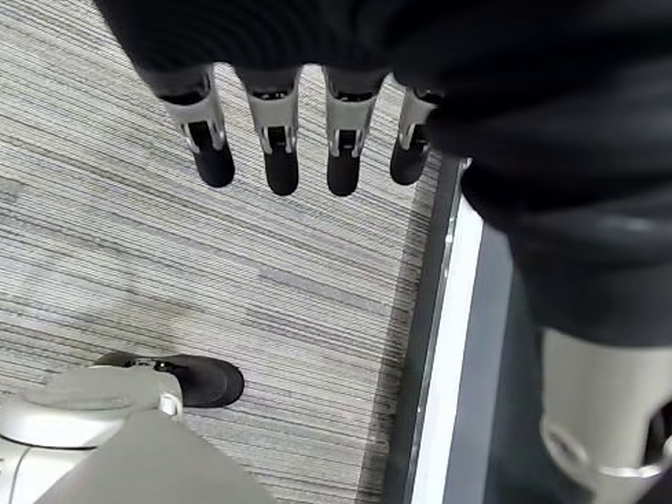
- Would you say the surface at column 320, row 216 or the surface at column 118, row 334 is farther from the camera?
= surface at column 320, row 216
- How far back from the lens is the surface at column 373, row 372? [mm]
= 694
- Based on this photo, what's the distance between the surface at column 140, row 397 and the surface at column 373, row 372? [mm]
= 470
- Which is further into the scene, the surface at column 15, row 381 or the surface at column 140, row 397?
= surface at column 15, row 381
